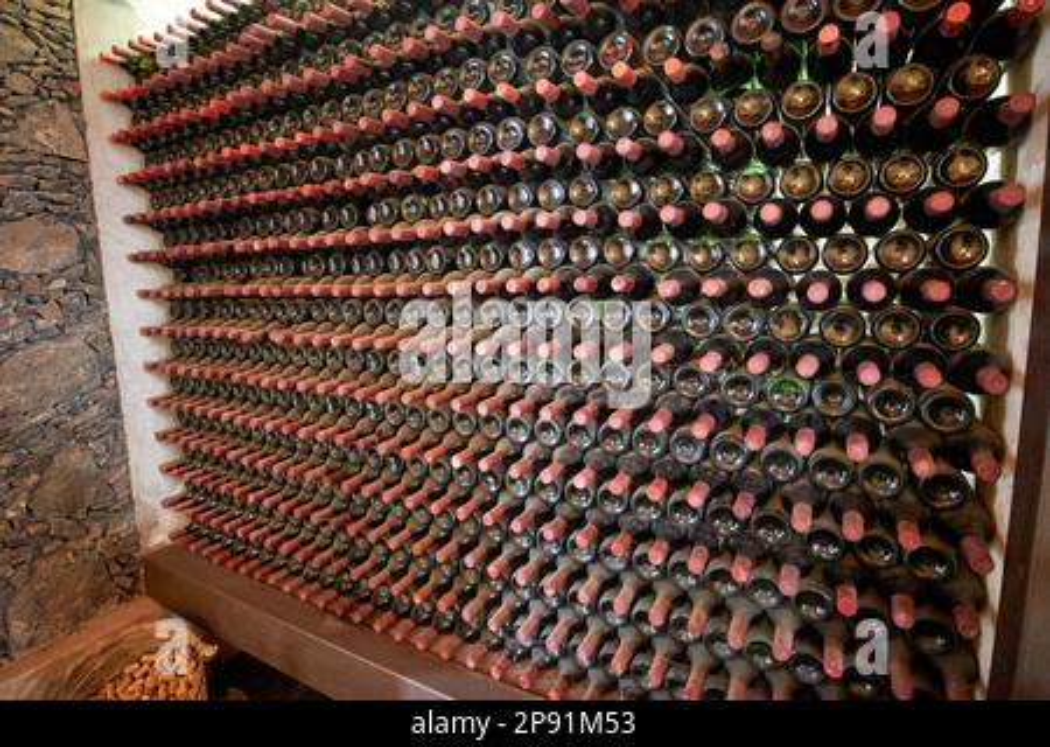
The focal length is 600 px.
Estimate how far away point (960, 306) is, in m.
0.92
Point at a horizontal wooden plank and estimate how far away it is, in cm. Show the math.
Location: (309, 636)
Edges: (145, 575), (528, 696)
Span in pixels = √((528 - 145)² + (696 - 575)²) = 402 px
True span ≈ 98.5 cm
Distance = focal length × true span / span in pixels = 600 × 98.5 / 402 = 147.0 cm
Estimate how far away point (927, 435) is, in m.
0.93
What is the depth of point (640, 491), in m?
1.11
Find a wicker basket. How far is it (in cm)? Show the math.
Location: (148, 666)
Edges: (68, 680), (215, 652)
Span in pixels = √((215 - 68)² + (680 - 652)²) = 150 px
True span ≈ 41.6 cm
Distance = focal length × true span / span in pixels = 600 × 41.6 / 150 = 166.4 cm
